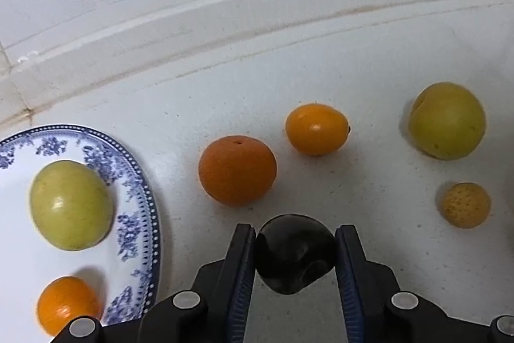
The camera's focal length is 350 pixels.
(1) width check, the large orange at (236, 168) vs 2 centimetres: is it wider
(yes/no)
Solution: yes
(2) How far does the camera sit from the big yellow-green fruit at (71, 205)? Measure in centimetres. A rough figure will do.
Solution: 14
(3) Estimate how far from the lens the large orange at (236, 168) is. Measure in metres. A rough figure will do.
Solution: 0.17
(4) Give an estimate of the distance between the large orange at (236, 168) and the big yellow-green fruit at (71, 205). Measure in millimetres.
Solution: 85
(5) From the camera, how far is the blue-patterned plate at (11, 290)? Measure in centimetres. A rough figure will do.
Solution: 14
